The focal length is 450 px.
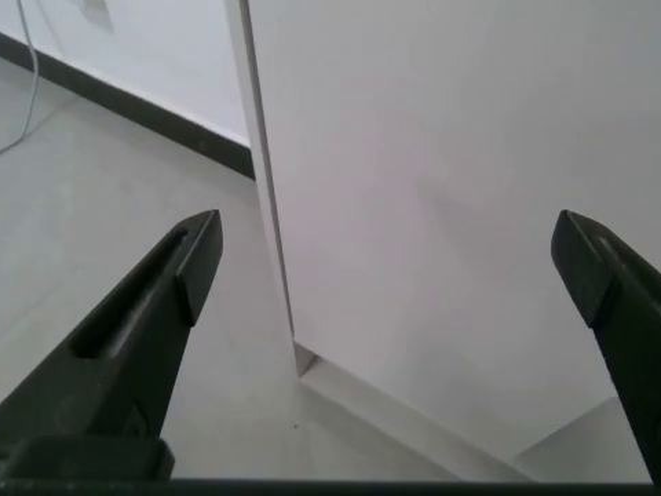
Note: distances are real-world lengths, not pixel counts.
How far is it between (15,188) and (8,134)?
153mm

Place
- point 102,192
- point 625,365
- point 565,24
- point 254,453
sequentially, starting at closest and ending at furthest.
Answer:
point 625,365, point 565,24, point 254,453, point 102,192

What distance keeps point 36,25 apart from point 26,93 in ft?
0.529

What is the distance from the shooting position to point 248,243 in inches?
30.56

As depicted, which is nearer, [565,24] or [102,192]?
[565,24]

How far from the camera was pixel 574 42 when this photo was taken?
159mm

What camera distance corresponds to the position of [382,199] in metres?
0.277

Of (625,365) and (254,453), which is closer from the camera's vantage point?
(625,365)

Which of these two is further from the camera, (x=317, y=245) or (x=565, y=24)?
(x=317, y=245)

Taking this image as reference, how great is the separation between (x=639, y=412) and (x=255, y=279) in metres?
0.680

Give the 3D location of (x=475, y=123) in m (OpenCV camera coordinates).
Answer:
(0.069, -0.059, 0.205)

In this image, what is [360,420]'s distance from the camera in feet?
2.047

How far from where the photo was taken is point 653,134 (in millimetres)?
166

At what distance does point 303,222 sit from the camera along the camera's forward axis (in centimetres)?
34.4

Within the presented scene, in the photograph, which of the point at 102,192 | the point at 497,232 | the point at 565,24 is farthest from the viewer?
the point at 102,192

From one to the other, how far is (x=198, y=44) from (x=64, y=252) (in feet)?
1.357

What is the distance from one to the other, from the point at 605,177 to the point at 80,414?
0.680ft

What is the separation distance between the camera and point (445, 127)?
0.216 meters

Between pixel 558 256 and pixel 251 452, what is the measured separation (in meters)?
0.577

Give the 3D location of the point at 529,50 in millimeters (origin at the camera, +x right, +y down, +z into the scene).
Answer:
(79, -79, 170)

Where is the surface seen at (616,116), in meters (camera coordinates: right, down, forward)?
(0.114, -0.053, 0.169)

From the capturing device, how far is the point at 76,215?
0.819m

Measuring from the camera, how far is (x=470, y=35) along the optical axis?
7.03 inches
